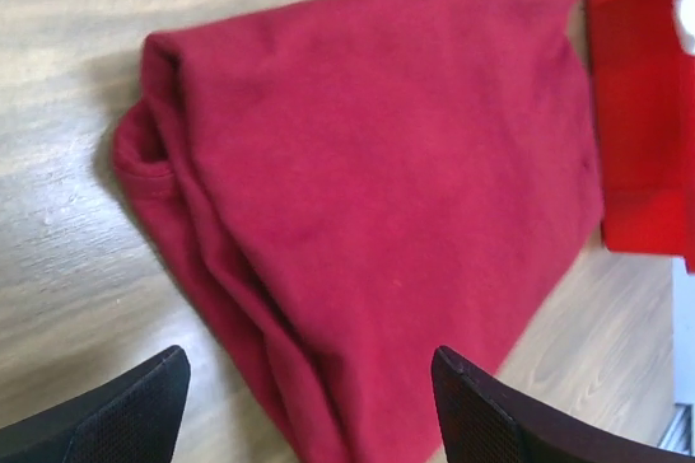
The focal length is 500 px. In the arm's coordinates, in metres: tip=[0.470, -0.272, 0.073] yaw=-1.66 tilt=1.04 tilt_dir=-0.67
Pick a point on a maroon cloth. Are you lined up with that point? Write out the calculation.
Maroon cloth: pixel (359, 174)
Spot straight below the gripper: (219, 338)
Gap right in the picture: about 0.054 m
Gap up in the picture: about 0.063 m
Picture right, in the arm's axes = (cos(yaw), sin(yaw)) = (cos(-1.66), sin(-1.66)) = (-0.089, -0.996)
Picture up, in the arm's axes = (-sin(yaw), cos(yaw)) = (0.996, -0.089)
Move = gap right * picture right + gap up * picture up = 0.054 * (-0.089, -0.996) + 0.063 * (0.996, -0.089) = (0.058, -0.059) m
Goal = tip + move = (0.470, -0.272) + (0.058, -0.059) = (0.528, -0.331) m
Length of the move = sqrt(0.058^2 + (-0.059)^2) = 0.083 m
Lined up (within 0.02 m)? 0.083 >= 0.02, so no
